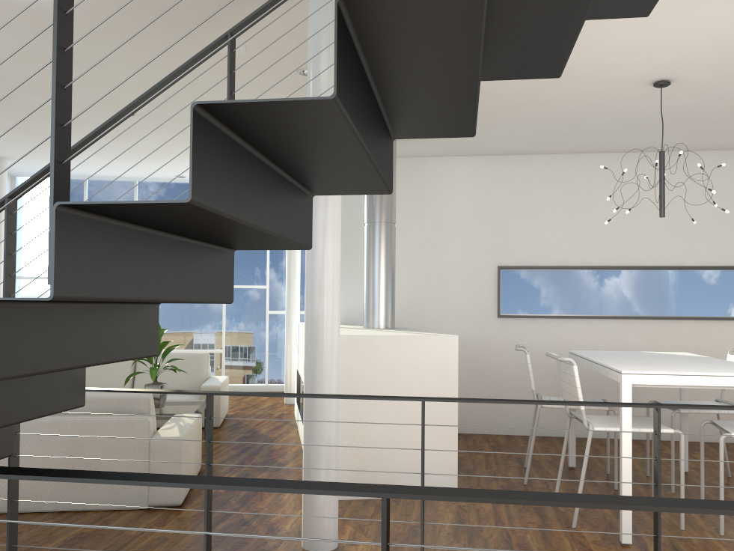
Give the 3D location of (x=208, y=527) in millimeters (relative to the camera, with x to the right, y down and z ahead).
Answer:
(-509, 808, 2110)

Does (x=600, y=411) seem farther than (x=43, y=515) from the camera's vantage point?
Yes

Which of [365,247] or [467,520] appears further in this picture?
[365,247]

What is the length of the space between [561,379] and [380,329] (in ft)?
4.62

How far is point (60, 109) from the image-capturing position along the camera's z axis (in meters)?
1.18

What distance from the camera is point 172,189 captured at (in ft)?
25.1

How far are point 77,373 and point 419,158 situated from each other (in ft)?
12.4

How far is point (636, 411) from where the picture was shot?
16.5 ft

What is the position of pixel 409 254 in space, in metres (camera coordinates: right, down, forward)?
(0.34, -0.16, 5.34)

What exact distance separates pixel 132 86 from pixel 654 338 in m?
4.15

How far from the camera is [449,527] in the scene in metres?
2.96

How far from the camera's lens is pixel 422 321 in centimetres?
530

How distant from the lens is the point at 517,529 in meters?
2.94

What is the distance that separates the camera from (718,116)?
4.17 metres

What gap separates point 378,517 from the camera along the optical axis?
309cm

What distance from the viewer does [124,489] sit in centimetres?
316

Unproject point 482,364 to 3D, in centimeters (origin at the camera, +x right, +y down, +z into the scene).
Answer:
(91, 70, 522)

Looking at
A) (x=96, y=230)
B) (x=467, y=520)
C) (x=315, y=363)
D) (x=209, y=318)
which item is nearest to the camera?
(x=96, y=230)

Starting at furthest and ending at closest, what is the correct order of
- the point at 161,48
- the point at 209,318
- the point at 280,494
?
1. the point at 209,318
2. the point at 161,48
3. the point at 280,494

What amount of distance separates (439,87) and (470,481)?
2786 mm

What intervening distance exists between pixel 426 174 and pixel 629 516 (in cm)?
324

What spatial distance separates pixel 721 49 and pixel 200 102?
2.87 m

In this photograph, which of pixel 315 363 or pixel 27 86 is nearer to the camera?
pixel 315 363
